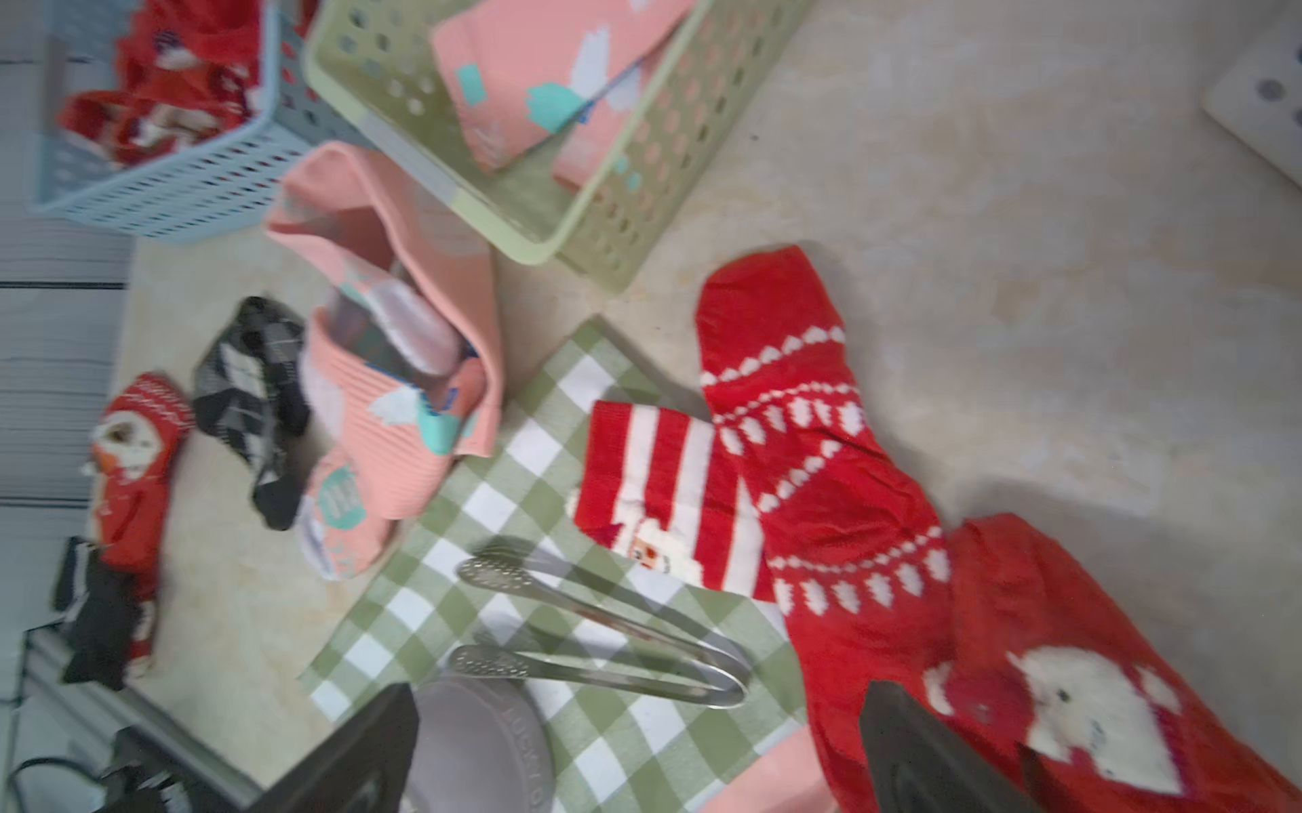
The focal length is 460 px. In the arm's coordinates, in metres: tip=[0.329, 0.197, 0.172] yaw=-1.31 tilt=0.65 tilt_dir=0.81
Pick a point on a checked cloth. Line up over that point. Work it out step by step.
Checked cloth: pixel (537, 465)
Spot straight below the gripper: (747, 568)
Offset right in the image ≈ -0.122 m
Offset up in the image ≈ 0.045 m
Image right, in the arm's axes = (cos(yaw), sin(yaw)) = (cos(-1.31), sin(-1.31)) = (0.258, -0.966)
Image up, in the arm's axes = (-sin(yaw), cos(yaw)) = (0.966, 0.258)
Move = offset right × image right + offset up × image up = -0.122 × (0.258, -0.966) + 0.045 × (0.966, 0.258) = (0.012, 0.129) m
New position = tip + move = (0.329, 0.197) + (0.012, 0.129) = (0.341, 0.326) m
Length of the move = √(0.012² + 0.129²) = 0.130 m
Lined up to begin with (within 0.02 m)? 0.130 ≥ 0.02, so no
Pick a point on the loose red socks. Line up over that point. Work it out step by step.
Loose red socks: pixel (812, 452)
Spot straight below the gripper: (747, 568)
Offset right in the image ≈ 0.029 m
Offset up in the image ≈ 0.052 m
Image right, in the arm's axes = (cos(yaw), sin(yaw)) = (cos(-1.31), sin(-1.31)) = (0.258, -0.966)
Image up, in the arm's axes = (-sin(yaw), cos(yaw)) = (0.966, 0.258)
Move = offset right × image right + offset up × image up = 0.029 × (0.258, -0.966) + 0.052 × (0.966, 0.258) = (0.058, -0.015) m
New position = tip + move = (0.329, 0.197) + (0.058, -0.015) = (0.387, 0.182) m
Length of the move = √(0.058² + (-0.015)²) = 0.060 m
Lined up to begin with (within 0.02 m)? 0.060 ≥ 0.02, so no
